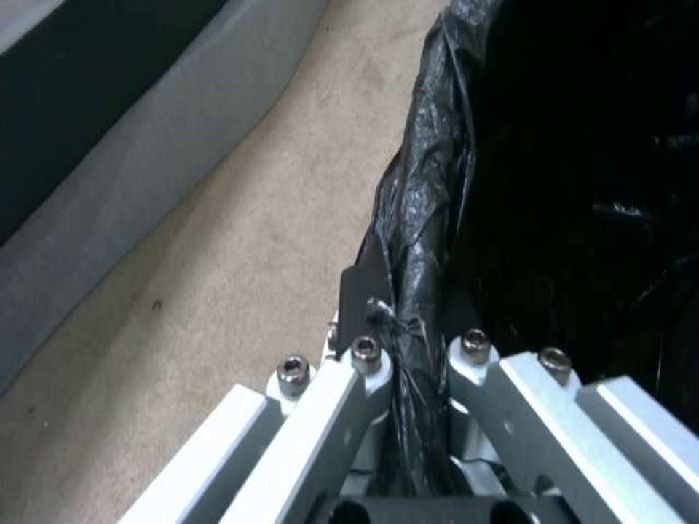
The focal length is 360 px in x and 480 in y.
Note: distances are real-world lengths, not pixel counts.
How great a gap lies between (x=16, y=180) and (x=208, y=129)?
316mm

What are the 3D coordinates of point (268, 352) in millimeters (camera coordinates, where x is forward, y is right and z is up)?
(525, -120, -95)

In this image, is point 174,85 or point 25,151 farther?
point 174,85

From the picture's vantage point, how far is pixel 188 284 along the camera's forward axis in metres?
0.617

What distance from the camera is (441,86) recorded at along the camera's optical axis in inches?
5.42

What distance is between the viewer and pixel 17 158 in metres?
0.431

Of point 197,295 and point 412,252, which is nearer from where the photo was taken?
point 412,252

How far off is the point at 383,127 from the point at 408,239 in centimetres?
63.6

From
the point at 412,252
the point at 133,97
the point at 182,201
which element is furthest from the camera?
the point at 182,201

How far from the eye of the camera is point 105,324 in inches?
24.01

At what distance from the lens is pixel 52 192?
48.2 cm

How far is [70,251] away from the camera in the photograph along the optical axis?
582 millimetres

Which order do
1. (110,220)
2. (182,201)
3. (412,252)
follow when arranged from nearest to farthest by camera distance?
(412,252), (110,220), (182,201)

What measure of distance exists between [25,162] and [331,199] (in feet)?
1.399

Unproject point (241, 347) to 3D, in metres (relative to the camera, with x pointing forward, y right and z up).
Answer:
(0.539, -0.163, -0.092)

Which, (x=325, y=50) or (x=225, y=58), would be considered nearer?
(x=225, y=58)

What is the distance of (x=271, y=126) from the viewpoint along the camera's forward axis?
789 millimetres

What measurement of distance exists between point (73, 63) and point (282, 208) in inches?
13.03

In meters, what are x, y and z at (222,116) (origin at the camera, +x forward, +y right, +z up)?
(0.710, -0.254, 0.225)

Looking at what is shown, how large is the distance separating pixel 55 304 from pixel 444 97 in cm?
71.5

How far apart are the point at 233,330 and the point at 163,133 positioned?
295 millimetres

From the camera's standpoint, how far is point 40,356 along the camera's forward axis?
0.602 meters

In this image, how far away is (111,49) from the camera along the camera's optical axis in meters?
0.490
